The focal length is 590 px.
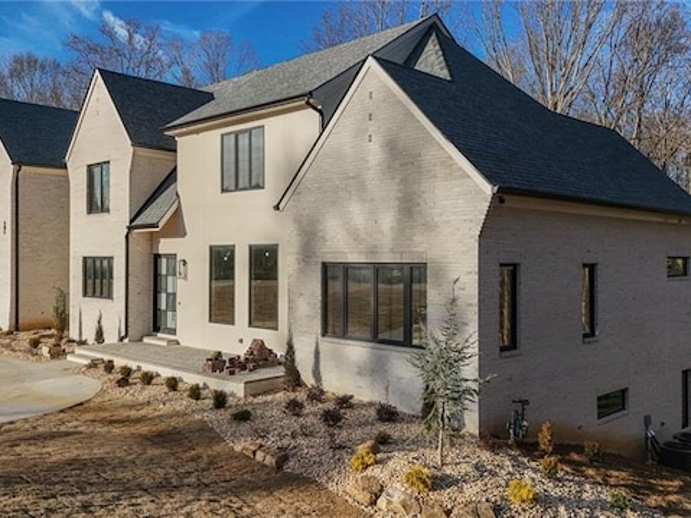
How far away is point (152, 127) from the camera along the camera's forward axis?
733 inches

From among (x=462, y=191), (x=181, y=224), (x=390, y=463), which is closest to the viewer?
(x=390, y=463)

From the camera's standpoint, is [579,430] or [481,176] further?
[579,430]

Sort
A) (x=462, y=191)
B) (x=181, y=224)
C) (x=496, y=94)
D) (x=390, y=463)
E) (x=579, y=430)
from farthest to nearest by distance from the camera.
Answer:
(x=181, y=224) > (x=496, y=94) > (x=579, y=430) > (x=462, y=191) > (x=390, y=463)

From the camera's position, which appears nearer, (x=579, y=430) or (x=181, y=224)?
(x=579, y=430)

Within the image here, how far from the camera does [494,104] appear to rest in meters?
12.9

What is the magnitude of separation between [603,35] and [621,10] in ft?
4.03

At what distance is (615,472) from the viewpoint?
28.8ft

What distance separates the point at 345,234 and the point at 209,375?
425 centimetres

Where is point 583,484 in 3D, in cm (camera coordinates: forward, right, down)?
(800, 325, 307)

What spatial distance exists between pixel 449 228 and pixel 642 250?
20.7ft

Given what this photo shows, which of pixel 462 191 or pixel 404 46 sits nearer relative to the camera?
pixel 462 191

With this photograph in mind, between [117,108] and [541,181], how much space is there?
13.7m

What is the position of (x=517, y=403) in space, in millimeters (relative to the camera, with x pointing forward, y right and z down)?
(10034, 2937, 2467)

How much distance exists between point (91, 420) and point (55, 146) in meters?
16.5

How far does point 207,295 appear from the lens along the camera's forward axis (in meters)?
16.2

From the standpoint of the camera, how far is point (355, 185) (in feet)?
37.7

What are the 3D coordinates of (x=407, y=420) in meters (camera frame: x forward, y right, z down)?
(10.04, 1.06, 2.77)

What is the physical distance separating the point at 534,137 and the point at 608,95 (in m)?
19.3

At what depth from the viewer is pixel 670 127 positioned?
28.2 meters

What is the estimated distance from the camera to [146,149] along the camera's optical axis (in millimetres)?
18072

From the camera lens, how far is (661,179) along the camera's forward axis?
1631cm

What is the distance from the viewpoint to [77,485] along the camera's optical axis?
747 cm
